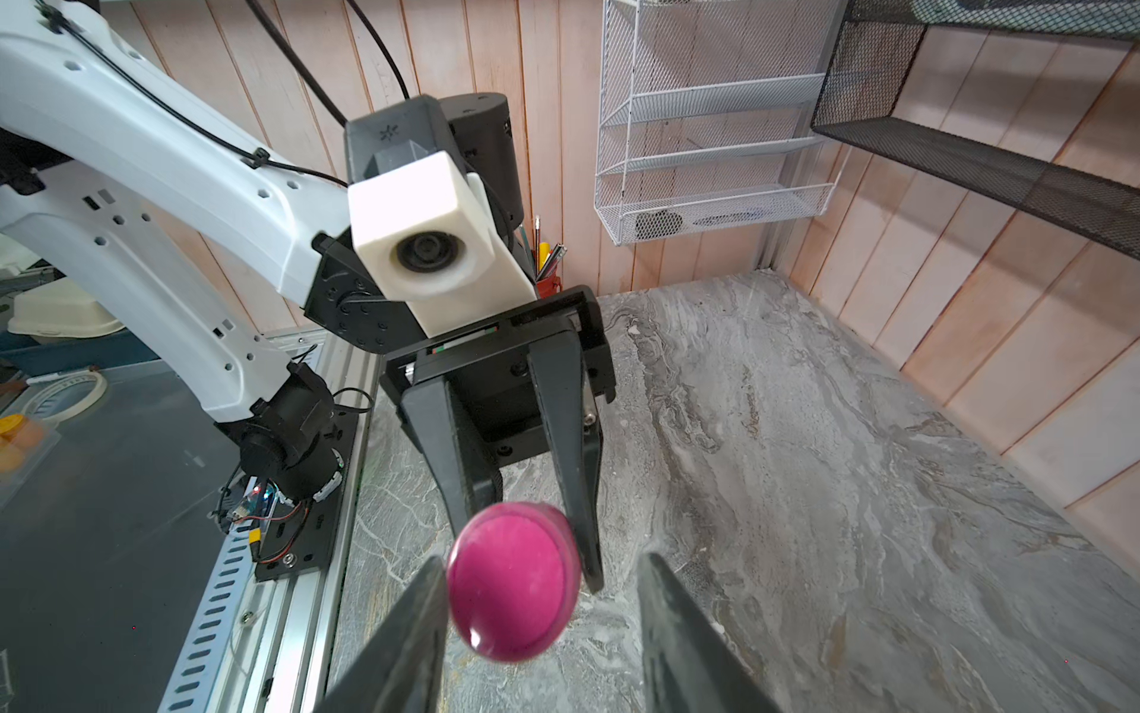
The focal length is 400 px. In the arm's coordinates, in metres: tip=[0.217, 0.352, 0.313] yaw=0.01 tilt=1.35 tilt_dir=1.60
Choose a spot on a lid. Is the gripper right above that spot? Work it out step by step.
Lid: pixel (512, 579)
Spot straight below the gripper: (549, 578)
Gap right in the picture ≈ -0.009 m
Gap up in the picture ≈ -0.001 m
Picture right, in the arm's axes = (cos(yaw), sin(yaw)) = (cos(0.01), sin(0.01)) = (1.000, 0.010)
Picture up, in the arm's axes = (-sin(yaw), cos(yaw)) = (-0.010, 1.000)
Move = gap right * picture right + gap up * picture up = -0.009 * (1.000, 0.010) + (-0.001) * (-0.010, 1.000) = (-0.009, -0.001) m
Goal = tip + move = (0.217, 0.352) + (-0.009, -0.001) = (0.208, 0.351) m
Distance to move = sqrt((-0.009)^2 + (-0.001)^2) = 0.009 m
Lined up (within 0.02 m)? 0.009 < 0.02, so yes
